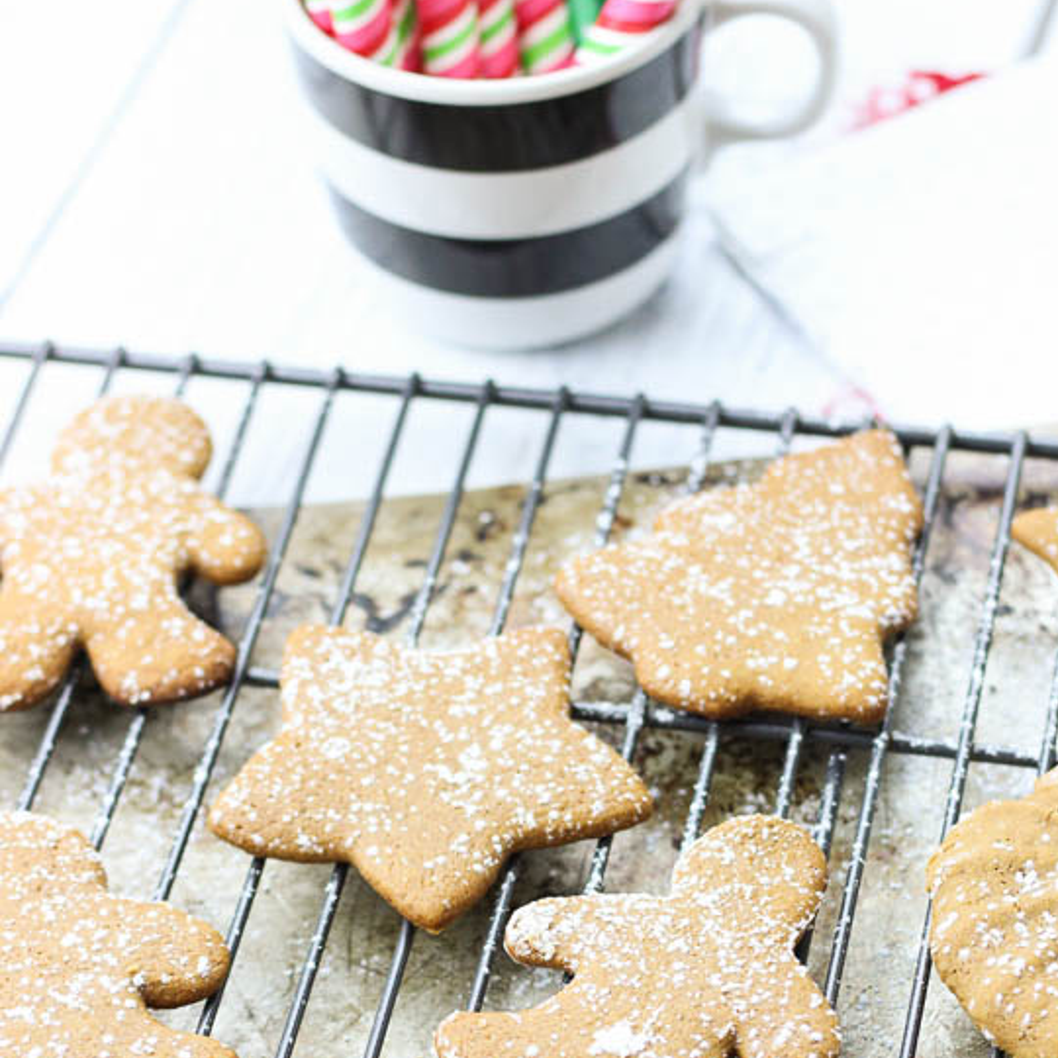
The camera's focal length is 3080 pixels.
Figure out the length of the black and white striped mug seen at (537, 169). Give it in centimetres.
8.6 cm
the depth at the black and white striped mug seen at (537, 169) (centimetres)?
52.2 cm
